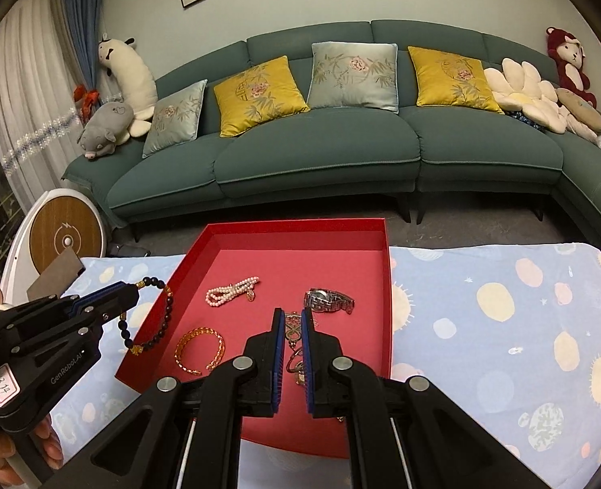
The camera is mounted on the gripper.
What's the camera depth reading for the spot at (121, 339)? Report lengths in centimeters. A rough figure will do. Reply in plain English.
Relative to the camera, the spot at (121, 339) sits at a depth of 26 cm.
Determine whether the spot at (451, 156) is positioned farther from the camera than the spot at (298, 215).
no
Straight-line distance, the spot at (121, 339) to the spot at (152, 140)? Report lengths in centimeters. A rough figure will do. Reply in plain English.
Taking depth into account, the spot at (121, 339) and the spot at (152, 140) are 128 cm apart.
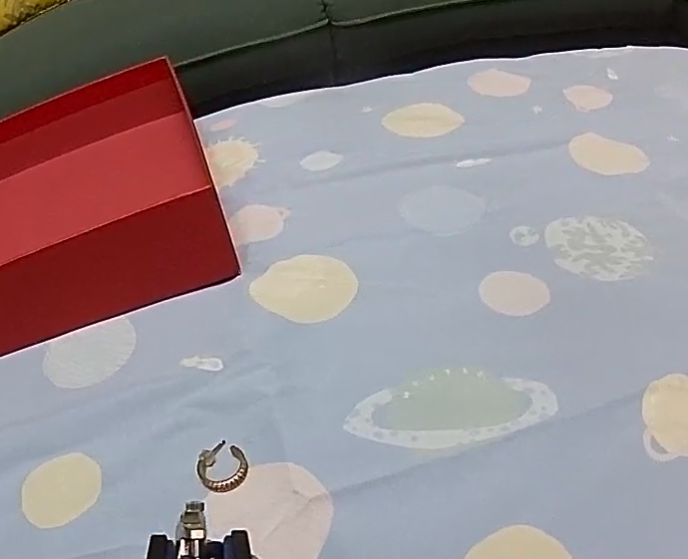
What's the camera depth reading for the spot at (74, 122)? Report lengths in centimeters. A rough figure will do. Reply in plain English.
Relative to the camera, the spot at (74, 122) sits at a depth of 43 cm.
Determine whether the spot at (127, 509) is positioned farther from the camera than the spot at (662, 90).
no
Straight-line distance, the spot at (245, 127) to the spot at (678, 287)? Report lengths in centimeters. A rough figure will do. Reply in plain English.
Taking depth into account, the spot at (245, 127) and the spot at (678, 287) are 29 cm apart.
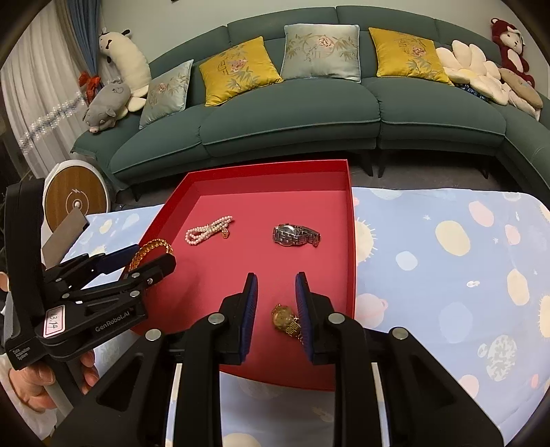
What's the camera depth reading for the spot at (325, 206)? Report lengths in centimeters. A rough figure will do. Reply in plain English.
Relative to the camera, the spot at (325, 206) sits at a depth of 26 cm.
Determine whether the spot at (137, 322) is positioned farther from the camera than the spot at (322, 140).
no
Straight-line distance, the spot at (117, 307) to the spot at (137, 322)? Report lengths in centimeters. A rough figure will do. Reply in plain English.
Taking depth into account, the spot at (117, 307) and the spot at (137, 322) are 2 cm apart.
